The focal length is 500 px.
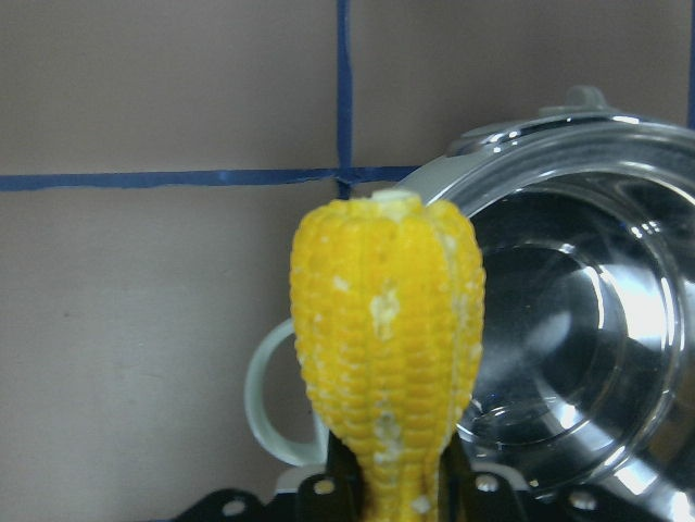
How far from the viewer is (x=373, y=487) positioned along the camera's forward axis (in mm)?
135

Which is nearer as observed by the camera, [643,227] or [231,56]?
[643,227]

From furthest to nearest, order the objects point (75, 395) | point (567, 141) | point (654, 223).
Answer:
point (75, 395) → point (654, 223) → point (567, 141)

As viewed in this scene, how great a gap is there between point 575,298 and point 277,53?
0.803ft

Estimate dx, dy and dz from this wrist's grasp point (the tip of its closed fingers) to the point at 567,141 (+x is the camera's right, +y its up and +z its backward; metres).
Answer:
(0.076, 0.106, -0.044)

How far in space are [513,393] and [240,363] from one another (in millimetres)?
182

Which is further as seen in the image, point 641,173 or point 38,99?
point 38,99

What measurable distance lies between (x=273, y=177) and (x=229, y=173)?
28mm

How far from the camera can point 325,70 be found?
320mm

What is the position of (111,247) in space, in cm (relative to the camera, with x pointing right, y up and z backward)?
(-15.7, 0.8, -32.7)

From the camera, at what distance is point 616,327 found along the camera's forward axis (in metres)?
0.321

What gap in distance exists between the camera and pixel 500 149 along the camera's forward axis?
20.4 cm

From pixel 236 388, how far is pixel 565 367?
0.220 m

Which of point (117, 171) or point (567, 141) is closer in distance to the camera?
point (567, 141)

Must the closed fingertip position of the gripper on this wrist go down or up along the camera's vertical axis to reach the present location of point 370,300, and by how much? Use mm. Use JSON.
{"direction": "up", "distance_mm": 48}

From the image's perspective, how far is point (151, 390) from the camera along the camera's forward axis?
1.122 feet

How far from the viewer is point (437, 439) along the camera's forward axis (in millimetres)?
137

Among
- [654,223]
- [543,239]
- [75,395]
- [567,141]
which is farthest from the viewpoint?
[75,395]

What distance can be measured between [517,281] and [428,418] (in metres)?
0.206

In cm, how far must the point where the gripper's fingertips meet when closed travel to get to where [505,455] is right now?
19.6

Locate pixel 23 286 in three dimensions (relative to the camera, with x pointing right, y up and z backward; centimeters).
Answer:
(-21.5, -1.7, -32.7)

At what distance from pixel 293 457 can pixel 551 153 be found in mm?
197

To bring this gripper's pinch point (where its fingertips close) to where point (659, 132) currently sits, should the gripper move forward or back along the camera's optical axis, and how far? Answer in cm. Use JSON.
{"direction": "forward", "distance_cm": 4.7}

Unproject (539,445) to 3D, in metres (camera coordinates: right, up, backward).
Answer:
(0.121, -0.120, -0.324)

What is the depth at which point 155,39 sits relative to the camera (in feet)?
1.021

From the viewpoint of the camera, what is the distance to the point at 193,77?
0.315m

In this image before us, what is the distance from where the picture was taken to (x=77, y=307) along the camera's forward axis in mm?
331
